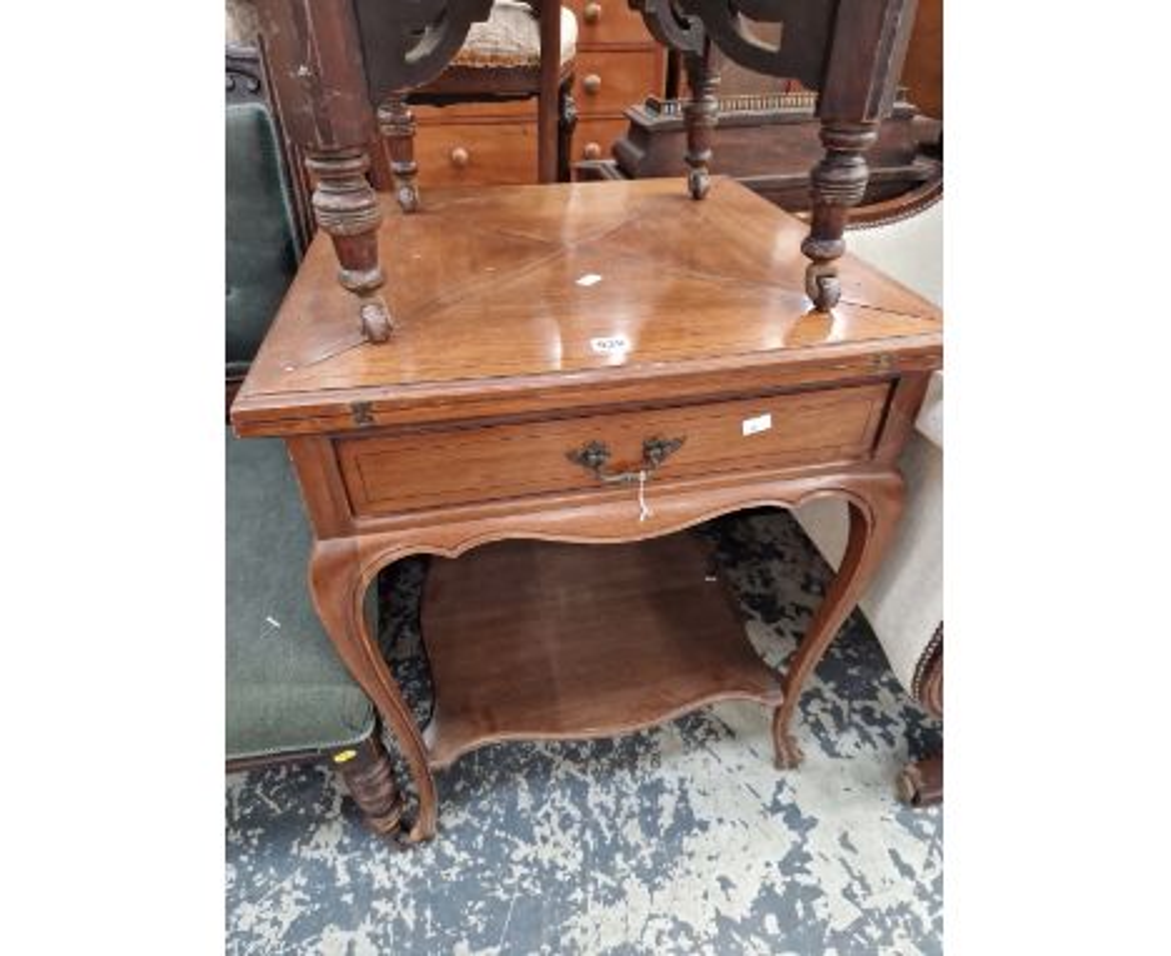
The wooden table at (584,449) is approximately 21.8 inches in width.
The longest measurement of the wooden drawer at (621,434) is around 16.5 inches.
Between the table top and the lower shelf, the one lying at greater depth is the lower shelf.
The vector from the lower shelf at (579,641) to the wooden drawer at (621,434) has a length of 16.3 inches.
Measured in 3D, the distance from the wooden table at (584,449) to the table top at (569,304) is 5.1 inches.
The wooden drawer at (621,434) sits 25.2 inches from the camera.
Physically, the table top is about 21.5 inches in length.
